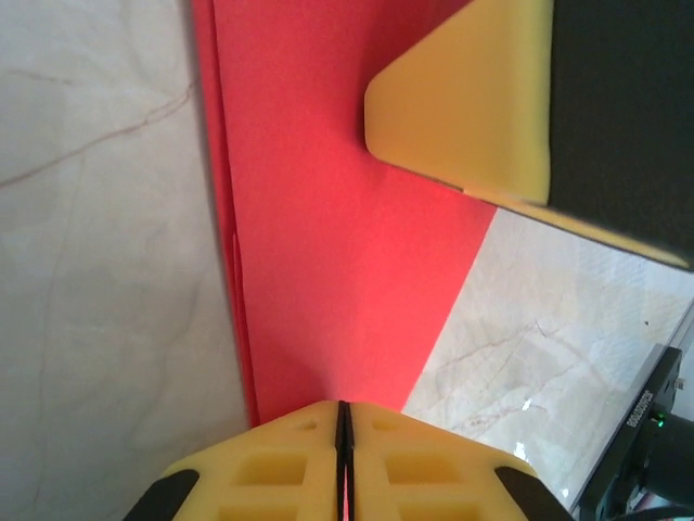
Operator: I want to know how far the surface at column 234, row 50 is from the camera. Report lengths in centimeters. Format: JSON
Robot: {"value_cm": 6.9}
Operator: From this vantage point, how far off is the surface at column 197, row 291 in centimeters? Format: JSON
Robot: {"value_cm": 7.3}
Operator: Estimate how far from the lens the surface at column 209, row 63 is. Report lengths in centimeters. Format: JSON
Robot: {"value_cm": 6.6}
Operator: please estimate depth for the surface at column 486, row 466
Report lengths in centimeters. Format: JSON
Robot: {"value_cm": 6.2}
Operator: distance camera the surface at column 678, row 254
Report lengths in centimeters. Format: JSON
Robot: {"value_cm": 6.0}
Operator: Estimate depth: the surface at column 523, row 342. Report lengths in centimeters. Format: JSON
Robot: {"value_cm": 16.7}
